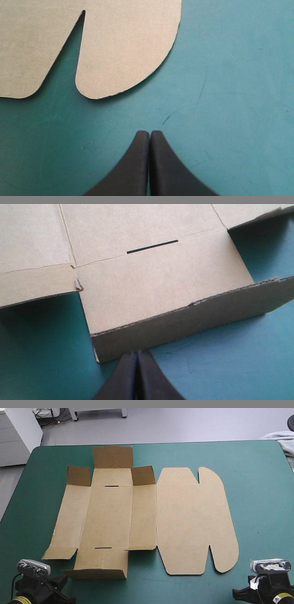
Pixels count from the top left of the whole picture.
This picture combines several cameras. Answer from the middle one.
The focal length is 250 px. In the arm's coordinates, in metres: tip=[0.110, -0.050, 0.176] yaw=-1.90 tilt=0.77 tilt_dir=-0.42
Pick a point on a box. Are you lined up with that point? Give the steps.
Box: at (126, 220)
Going straight down, the gripper lands at: (127, 388)
Gap right in the image ≈ 0.002 m
Gap up in the image ≈ 0.186 m
Image right, in the arm's axes = (cos(yaw), sin(yaw)) = (cos(-1.90), sin(-1.90)) = (-0.323, -0.946)
Image up, in the arm's axes = (-sin(yaw), cos(yaw)) = (0.946, -0.323)
Move = gap right × image right + gap up × image up = 0.002 × (-0.323, -0.946) + 0.186 × (0.946, -0.323) = (0.175, -0.062) m
Goal = tip + move = (0.110, -0.050) + (0.175, -0.062) = (0.285, -0.112) m
Length of the move = √(0.175² + (-0.062)²) = 0.186 m
Lined up (within 0.02 m)? 0.186 ≥ 0.02, so no
